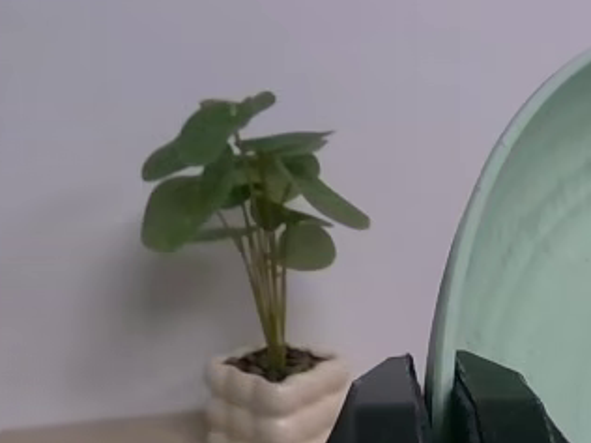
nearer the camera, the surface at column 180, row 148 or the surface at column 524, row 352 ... surface at column 524, row 352
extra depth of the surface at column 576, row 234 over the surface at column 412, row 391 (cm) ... 6
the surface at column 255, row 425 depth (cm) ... 51
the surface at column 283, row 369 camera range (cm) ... 54
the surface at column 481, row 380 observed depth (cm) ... 8
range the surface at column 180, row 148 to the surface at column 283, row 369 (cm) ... 17
